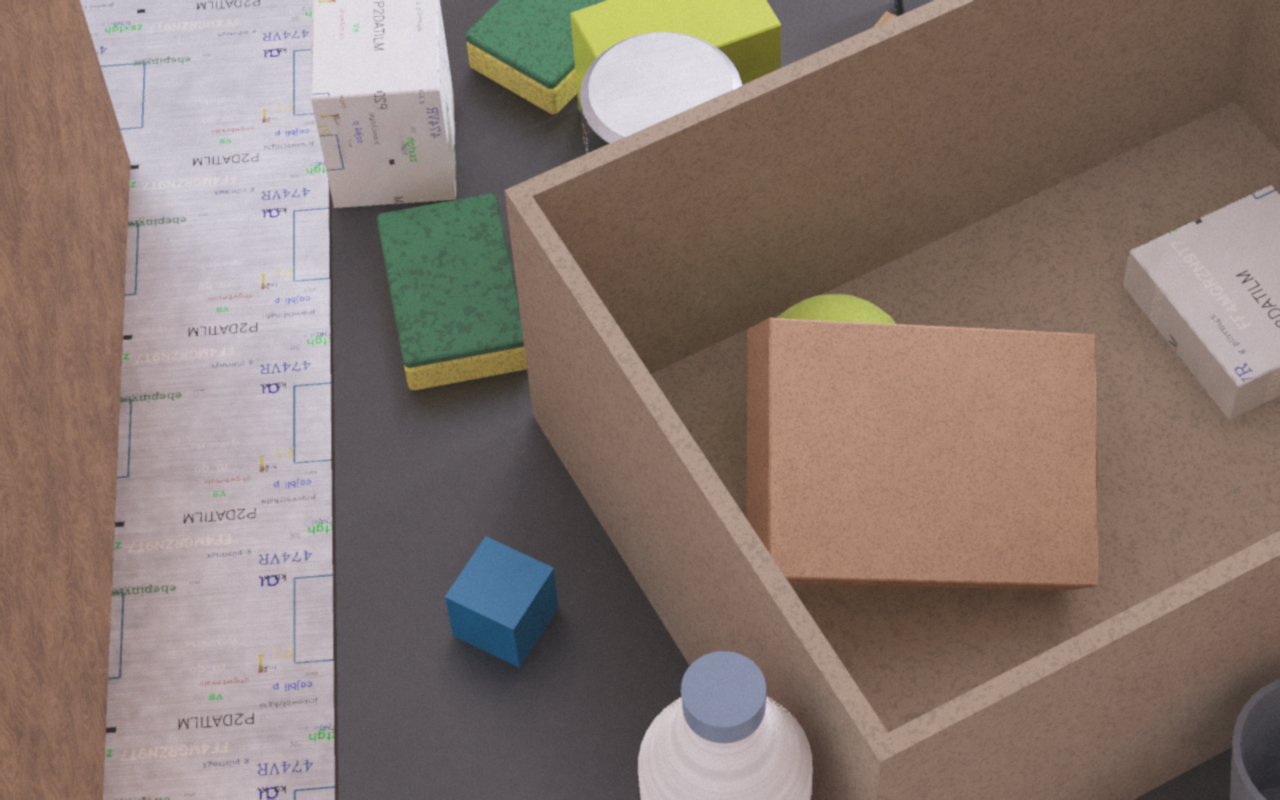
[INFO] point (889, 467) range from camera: 1.1 m
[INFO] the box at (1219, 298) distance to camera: 1.2 m
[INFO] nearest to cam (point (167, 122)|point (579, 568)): point (579, 568)
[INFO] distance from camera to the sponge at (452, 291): 1.2 m
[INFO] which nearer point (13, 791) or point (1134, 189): point (1134, 189)
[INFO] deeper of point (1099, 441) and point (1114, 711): point (1099, 441)
